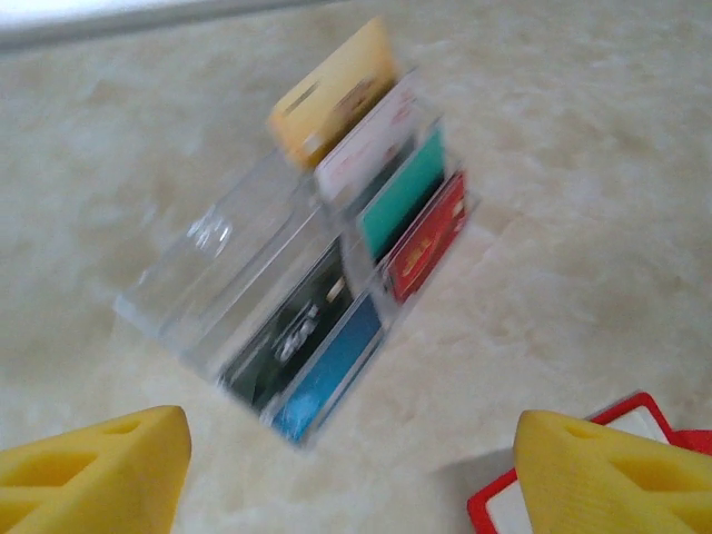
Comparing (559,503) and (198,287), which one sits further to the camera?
(198,287)

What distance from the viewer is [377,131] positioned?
0.24 metres

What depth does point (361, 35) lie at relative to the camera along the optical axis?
8.87 inches

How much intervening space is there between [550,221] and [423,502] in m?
0.22

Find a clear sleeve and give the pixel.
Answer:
(224, 279)

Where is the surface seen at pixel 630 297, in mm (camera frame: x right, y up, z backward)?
(207, -20, -319)

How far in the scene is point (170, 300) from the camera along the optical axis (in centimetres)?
27.6

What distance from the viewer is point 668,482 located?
70 millimetres

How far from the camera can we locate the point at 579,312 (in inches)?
12.17

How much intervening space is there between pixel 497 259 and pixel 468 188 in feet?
0.20

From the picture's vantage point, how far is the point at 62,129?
1.032 feet

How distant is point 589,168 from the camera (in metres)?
0.36

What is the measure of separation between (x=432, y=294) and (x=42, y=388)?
9.62 inches

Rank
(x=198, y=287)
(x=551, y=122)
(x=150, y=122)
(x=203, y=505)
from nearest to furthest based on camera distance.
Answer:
(x=203, y=505) < (x=198, y=287) < (x=150, y=122) < (x=551, y=122)

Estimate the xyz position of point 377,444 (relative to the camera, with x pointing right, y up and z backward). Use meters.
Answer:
(0.017, -0.103, -0.260)

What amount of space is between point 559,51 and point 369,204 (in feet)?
1.02

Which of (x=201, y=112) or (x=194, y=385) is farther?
(x=201, y=112)

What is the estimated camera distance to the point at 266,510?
0.24 meters
